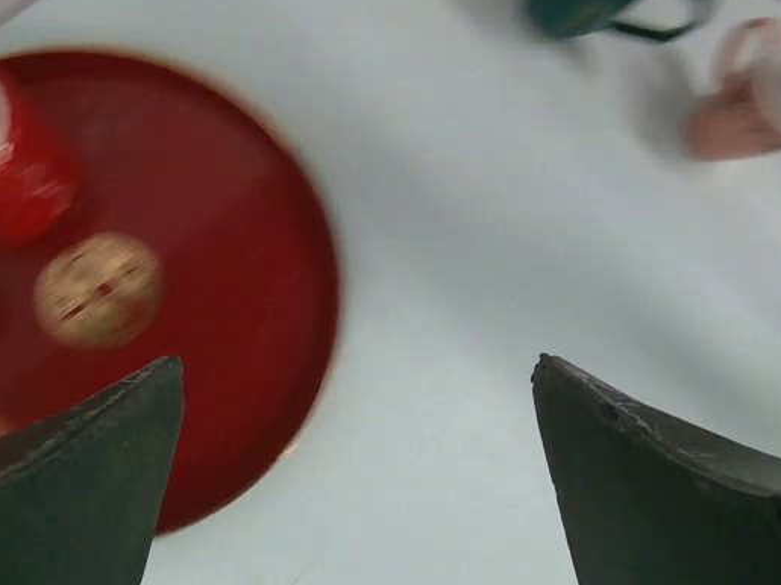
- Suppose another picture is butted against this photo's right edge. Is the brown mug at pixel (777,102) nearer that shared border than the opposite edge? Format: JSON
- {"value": "yes"}
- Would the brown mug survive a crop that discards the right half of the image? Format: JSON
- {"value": "no"}
